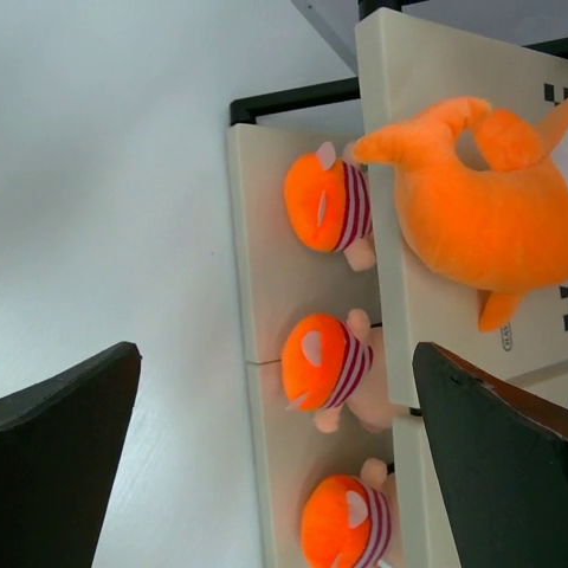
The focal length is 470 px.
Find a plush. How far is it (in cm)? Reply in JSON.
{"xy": [565, 207], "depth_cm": 23.1}
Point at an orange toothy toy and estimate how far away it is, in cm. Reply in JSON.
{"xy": [333, 360], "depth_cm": 39.8}
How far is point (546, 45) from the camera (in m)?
0.360
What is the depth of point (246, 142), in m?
0.439
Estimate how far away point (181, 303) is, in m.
0.431
